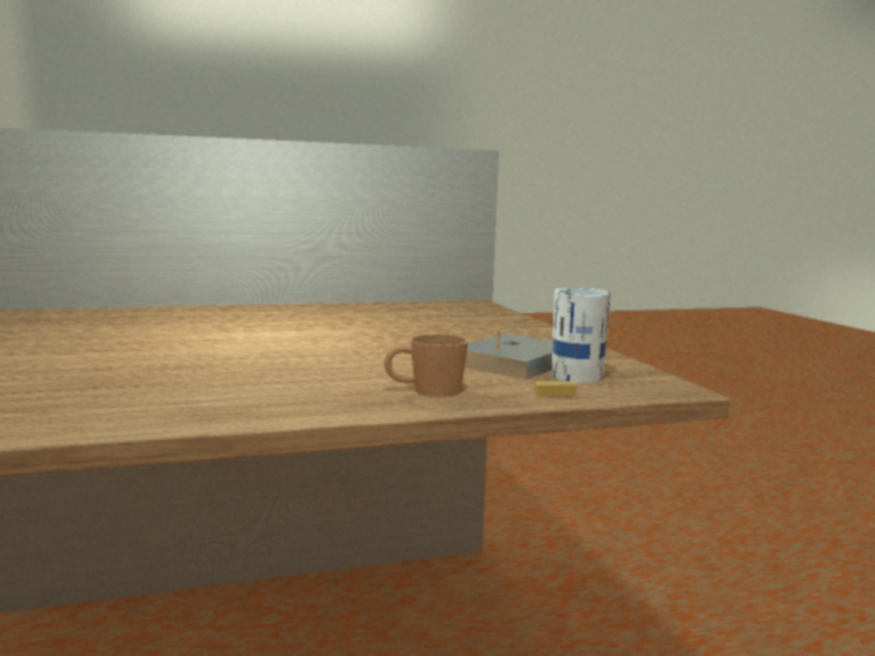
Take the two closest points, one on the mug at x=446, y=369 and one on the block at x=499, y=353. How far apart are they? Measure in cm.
10.0cm
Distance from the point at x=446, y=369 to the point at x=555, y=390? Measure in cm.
15.5cm
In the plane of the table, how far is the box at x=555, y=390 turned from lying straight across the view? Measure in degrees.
8°
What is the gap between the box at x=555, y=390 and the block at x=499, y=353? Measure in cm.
7.6cm
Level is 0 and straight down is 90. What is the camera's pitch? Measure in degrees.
11°
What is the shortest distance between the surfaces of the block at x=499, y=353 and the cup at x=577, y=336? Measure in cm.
0.9cm
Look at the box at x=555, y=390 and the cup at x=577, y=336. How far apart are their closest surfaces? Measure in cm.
6.3cm
